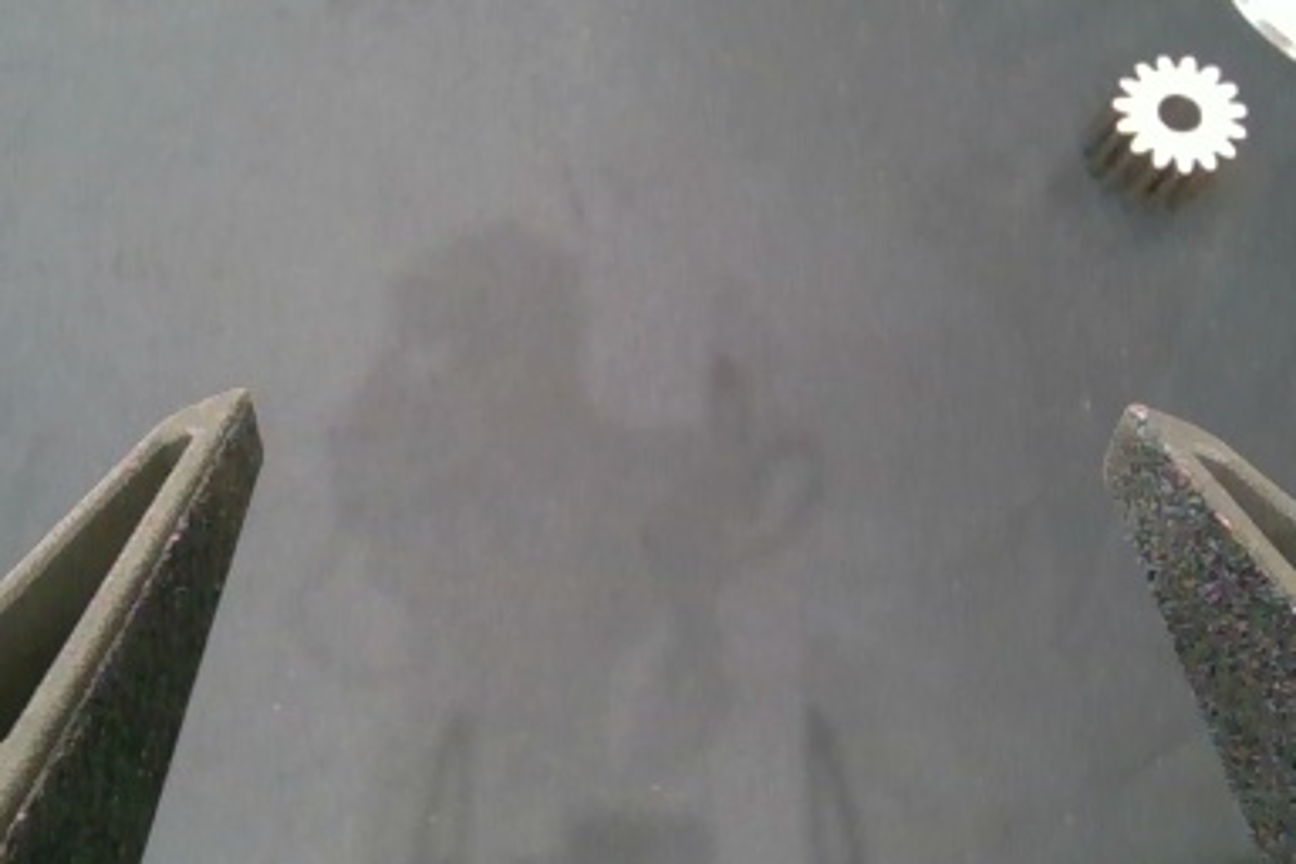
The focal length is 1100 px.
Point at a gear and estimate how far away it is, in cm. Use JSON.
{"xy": [1176, 123], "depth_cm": 35.8}
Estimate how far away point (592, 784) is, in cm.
32.5
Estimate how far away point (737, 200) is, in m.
0.373
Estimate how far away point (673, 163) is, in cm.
37.7
